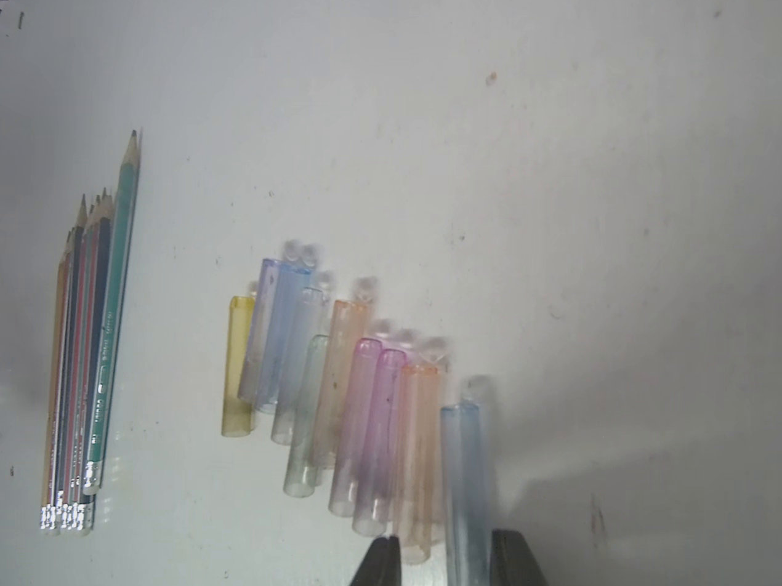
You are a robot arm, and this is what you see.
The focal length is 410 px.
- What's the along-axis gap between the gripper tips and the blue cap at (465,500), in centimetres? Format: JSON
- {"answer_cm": 1}
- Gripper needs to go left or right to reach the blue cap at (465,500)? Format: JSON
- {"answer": "right"}
